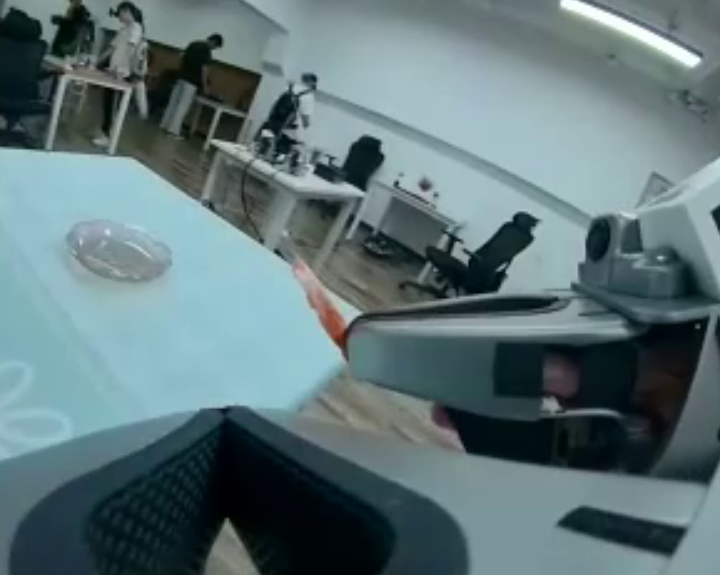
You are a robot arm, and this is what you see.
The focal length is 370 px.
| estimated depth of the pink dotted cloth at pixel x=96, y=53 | not found |
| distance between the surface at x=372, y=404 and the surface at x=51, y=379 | 1.70 metres |
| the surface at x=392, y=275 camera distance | 3.78 metres |
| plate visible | yes |
